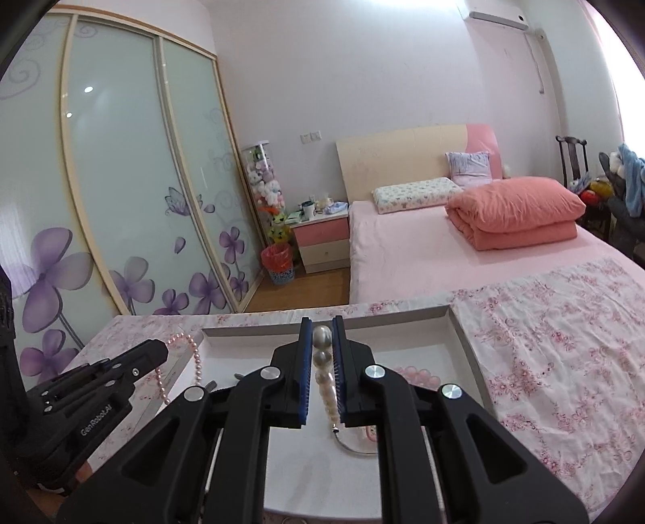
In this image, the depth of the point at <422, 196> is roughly 1.6 m.
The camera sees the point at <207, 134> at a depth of 1.6 m.
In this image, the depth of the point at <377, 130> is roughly 1.9 m.
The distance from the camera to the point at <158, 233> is 1.1 m.
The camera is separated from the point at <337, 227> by 1.9 m.
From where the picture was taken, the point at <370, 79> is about 1.7 m away.
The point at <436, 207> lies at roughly 1.6 m from the camera.
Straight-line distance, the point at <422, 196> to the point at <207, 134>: 1.7 m.
